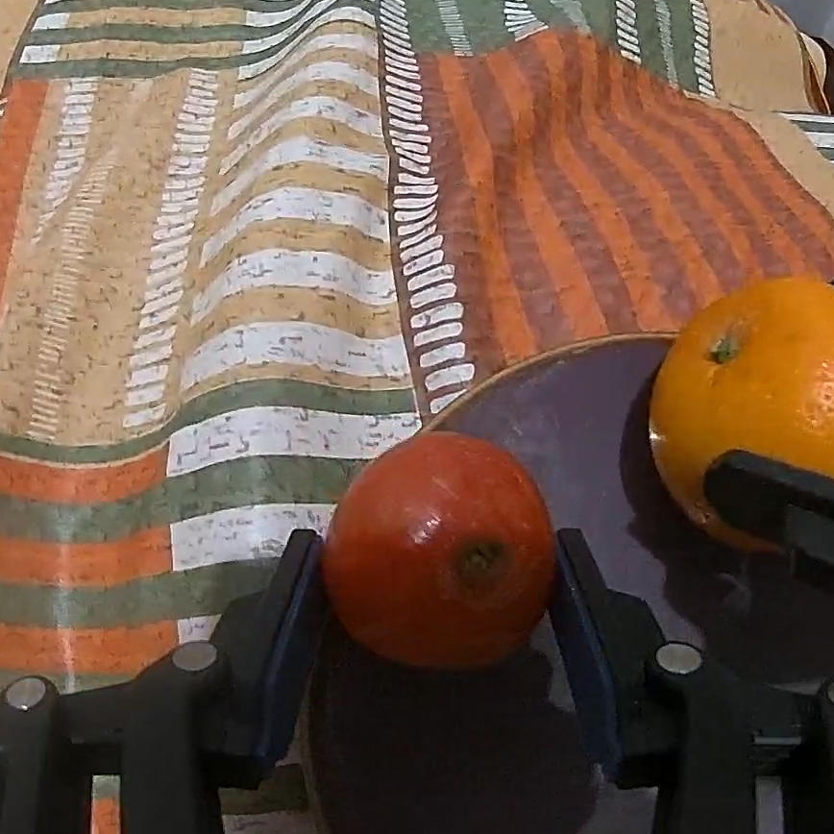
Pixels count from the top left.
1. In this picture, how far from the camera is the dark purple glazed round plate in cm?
10.4 cm.
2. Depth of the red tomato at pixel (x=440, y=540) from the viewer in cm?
9.3 cm.
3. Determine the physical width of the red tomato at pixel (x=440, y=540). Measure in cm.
4.1 cm.
